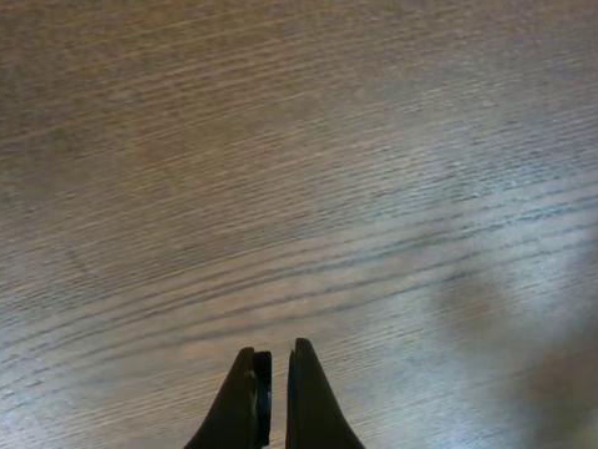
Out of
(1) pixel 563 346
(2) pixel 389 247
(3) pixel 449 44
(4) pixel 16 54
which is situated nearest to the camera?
(4) pixel 16 54

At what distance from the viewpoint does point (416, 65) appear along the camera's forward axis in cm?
15.2

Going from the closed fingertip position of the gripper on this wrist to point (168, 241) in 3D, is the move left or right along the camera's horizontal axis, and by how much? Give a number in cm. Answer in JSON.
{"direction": "left", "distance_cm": 4.1}

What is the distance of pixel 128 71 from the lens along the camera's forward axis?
0.426 ft

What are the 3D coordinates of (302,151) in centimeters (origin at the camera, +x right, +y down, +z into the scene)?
(0.1, -2.7, 15.3)

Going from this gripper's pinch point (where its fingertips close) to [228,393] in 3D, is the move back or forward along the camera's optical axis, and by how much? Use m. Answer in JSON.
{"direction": "back", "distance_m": 0.022}

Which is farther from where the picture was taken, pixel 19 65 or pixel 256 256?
pixel 256 256

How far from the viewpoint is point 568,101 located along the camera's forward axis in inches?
6.76

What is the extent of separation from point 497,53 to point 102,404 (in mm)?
217

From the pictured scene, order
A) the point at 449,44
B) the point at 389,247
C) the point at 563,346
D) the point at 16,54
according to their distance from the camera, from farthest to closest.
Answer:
the point at 563,346 > the point at 389,247 > the point at 449,44 > the point at 16,54

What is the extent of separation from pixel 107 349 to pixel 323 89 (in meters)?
0.136

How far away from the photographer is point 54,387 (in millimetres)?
163

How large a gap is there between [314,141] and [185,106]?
0.049 metres

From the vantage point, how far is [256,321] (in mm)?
175

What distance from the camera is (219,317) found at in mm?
170

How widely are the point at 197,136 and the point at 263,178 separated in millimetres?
29

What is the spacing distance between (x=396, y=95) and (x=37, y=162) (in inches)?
5.16

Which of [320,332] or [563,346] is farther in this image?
[563,346]

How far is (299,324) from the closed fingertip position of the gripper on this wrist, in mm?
87

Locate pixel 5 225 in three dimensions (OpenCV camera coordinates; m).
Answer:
(-0.106, 0.000, 0.137)

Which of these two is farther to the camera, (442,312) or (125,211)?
(442,312)

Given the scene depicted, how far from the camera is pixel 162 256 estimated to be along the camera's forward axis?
15.5 cm

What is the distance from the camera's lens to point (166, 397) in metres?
0.178

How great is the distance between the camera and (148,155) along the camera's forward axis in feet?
0.461

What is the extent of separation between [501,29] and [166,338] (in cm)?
17.8

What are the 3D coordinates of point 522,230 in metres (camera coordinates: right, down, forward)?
(0.100, 0.003, 0.189)

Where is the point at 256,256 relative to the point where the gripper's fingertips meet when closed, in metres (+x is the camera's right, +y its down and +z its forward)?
(-0.009, -0.021, 0.069)
